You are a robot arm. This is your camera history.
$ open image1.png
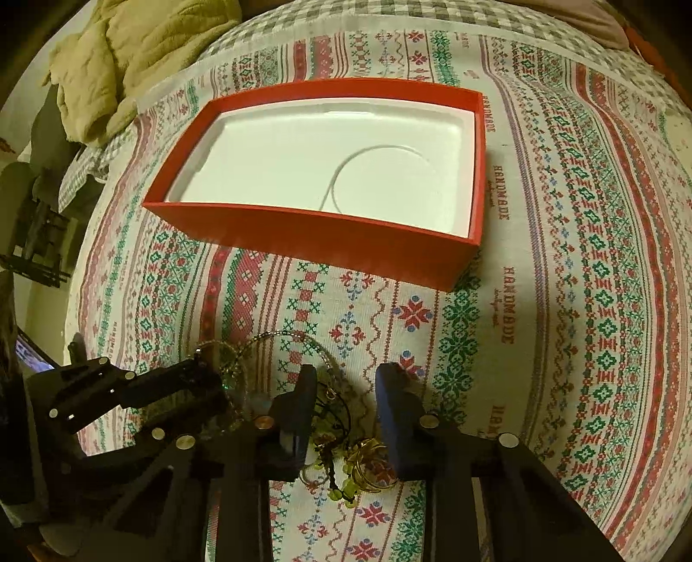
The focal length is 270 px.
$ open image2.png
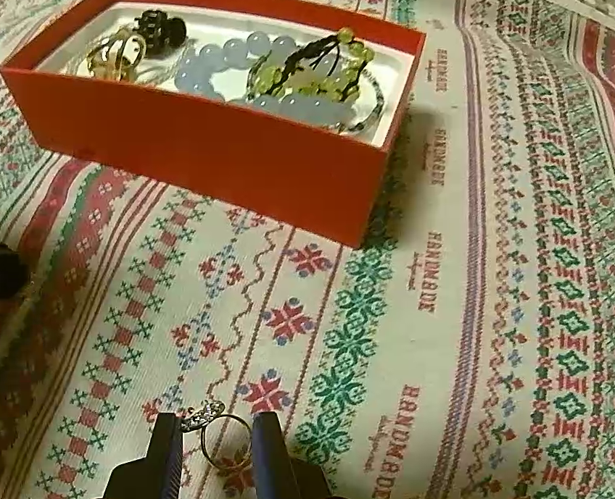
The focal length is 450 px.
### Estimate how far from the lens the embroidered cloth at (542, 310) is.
0.169 metres

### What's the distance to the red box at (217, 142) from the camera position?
0.163 metres

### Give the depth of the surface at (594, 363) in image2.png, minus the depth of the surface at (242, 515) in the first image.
0.114 metres

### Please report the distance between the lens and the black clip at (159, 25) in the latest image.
0.192 metres

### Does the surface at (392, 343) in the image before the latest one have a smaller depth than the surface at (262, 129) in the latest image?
yep

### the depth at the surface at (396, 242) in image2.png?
0.189 metres

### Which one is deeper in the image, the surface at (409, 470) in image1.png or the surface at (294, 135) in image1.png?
the surface at (294, 135) in image1.png

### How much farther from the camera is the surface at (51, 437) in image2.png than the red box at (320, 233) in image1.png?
0.027 metres

